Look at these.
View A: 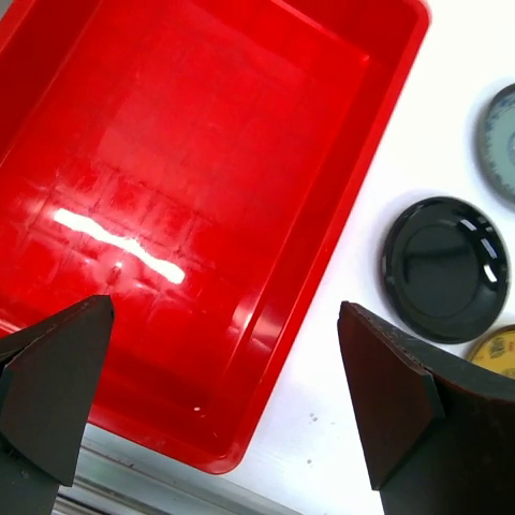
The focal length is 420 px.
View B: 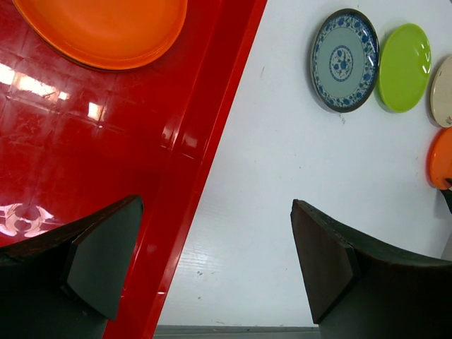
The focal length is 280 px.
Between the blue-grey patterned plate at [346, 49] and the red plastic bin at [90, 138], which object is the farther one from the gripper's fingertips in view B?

The blue-grey patterned plate

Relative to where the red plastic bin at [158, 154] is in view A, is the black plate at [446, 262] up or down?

Down

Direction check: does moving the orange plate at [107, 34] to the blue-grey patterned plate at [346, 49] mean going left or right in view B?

Right

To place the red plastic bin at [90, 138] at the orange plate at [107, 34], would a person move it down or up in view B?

Up

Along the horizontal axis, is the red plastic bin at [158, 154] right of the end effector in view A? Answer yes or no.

No

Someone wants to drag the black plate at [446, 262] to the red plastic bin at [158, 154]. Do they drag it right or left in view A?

Left

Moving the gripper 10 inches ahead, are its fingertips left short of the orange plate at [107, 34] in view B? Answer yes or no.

No

